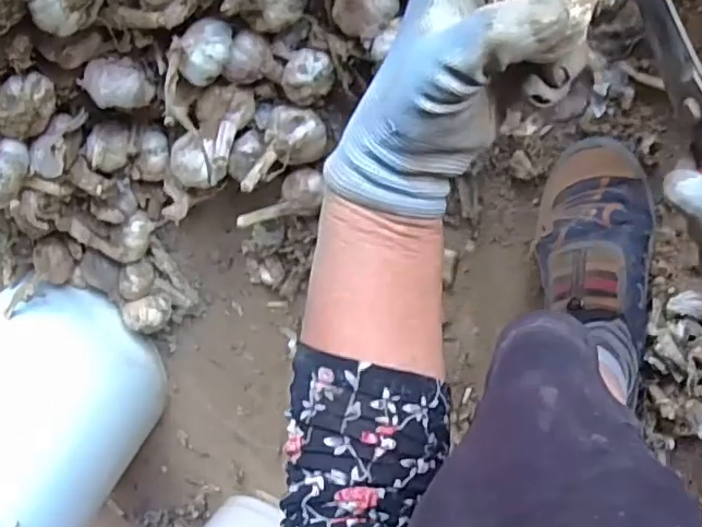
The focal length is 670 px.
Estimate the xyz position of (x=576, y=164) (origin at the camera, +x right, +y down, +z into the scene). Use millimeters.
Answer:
(159, -74, 466)

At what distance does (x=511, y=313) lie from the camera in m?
0.586

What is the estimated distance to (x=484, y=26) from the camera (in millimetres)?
234

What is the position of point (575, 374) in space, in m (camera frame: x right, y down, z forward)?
(0.101, 0.050, 0.287)

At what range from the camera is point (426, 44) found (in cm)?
26.3

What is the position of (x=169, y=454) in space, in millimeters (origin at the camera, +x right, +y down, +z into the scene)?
(-283, 268, 957)

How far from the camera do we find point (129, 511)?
109.5 centimetres

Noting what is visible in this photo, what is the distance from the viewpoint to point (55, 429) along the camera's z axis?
26.96 inches

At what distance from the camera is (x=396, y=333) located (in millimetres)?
314

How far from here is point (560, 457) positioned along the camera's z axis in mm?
228

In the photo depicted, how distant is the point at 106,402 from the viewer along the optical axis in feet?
2.416

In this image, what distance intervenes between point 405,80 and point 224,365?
56.9 cm

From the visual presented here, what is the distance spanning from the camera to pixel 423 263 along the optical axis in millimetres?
321
